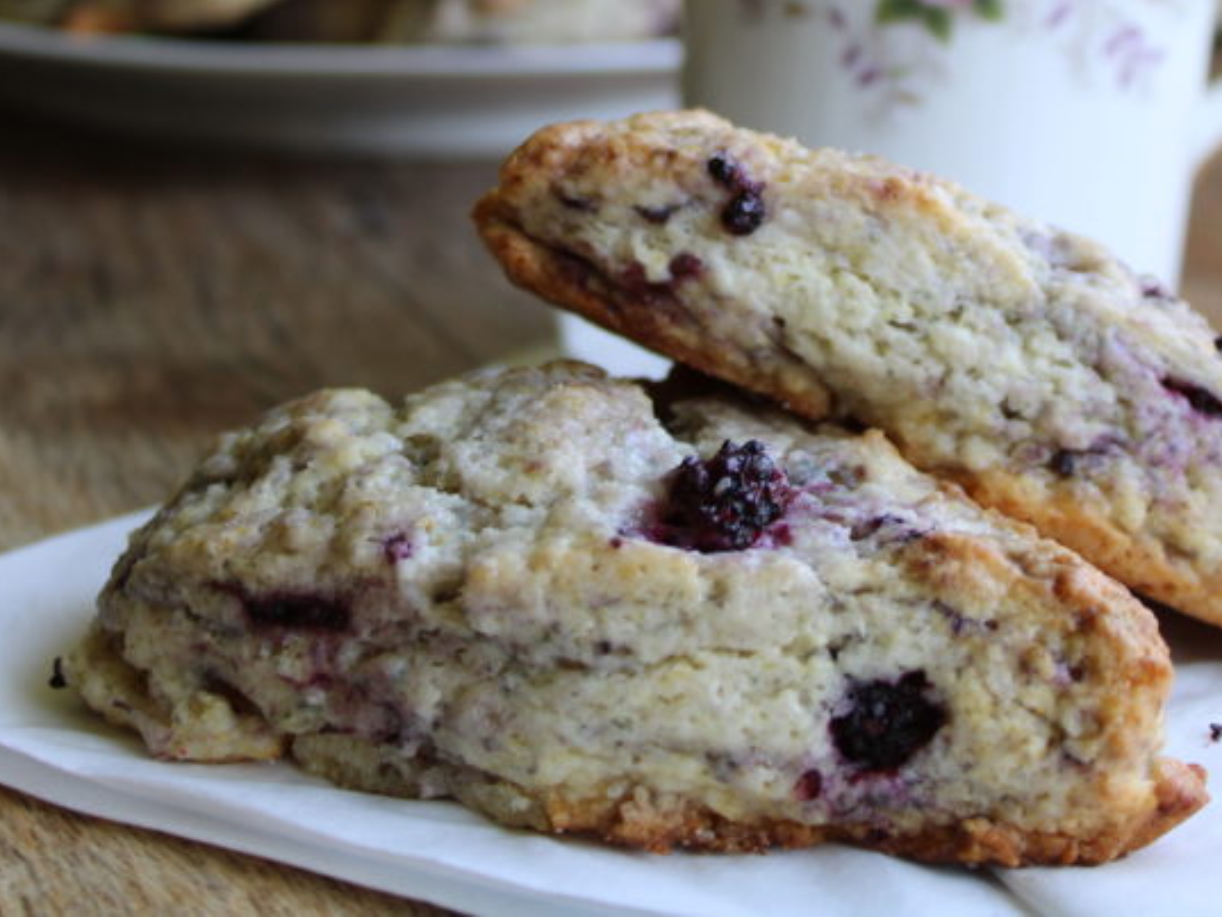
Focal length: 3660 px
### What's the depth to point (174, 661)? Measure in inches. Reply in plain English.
The depth is 16 inches.

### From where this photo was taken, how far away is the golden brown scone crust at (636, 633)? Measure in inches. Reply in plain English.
Maybe 16 inches.

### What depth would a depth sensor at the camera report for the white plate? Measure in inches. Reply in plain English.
Around 23 inches.

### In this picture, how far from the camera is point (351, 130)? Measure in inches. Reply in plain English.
Estimated at 25 inches.

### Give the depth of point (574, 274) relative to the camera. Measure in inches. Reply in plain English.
It's about 17 inches away.

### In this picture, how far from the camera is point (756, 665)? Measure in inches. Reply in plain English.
Roughly 16 inches.

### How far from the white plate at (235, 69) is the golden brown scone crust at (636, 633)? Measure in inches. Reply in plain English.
Somewhere around 9 inches.

